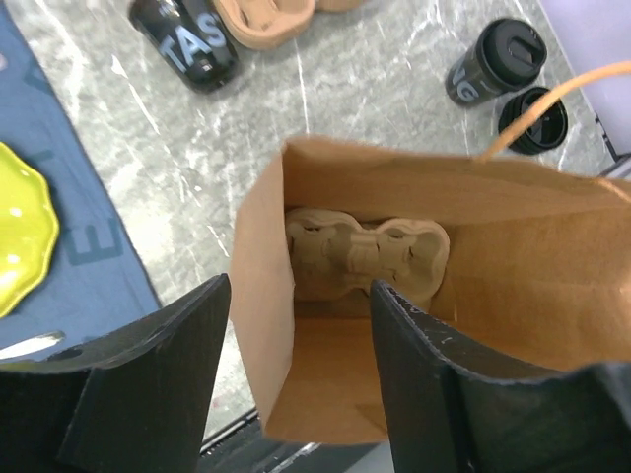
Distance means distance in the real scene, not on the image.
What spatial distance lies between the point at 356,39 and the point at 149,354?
525mm

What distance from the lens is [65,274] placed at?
1.323 feet

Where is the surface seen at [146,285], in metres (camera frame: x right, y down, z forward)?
(-0.184, 0.051, 0.422)

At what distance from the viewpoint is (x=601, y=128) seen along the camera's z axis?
2.061ft

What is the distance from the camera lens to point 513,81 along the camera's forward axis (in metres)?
0.444

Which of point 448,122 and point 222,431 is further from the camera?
point 448,122

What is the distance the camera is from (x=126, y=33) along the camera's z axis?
437mm

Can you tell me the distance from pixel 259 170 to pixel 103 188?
17.4 cm

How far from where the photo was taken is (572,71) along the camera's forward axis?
0.605 metres

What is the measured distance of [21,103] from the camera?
403mm

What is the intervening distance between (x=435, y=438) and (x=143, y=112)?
0.463m

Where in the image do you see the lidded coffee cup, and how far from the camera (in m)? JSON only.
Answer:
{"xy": [498, 63], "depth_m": 0.436}

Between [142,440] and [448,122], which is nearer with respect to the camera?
[142,440]

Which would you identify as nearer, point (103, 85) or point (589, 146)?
point (103, 85)

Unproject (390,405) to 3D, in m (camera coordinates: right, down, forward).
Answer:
(0.021, 0.046, 0.106)

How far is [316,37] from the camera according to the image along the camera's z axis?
49.4 centimetres

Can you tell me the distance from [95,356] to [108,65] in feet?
1.507

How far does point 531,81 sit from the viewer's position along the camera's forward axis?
45.4 cm

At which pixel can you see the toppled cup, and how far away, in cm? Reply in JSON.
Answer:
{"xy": [196, 44], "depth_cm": 38.7}
